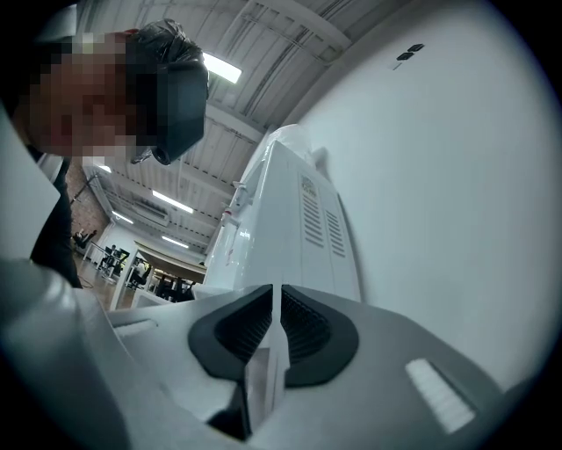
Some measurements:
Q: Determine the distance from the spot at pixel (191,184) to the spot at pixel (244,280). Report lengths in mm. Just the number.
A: 3643
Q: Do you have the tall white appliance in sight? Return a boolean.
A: True
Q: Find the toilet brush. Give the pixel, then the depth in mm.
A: No toilet brush in this image.
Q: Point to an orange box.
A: Not in view.
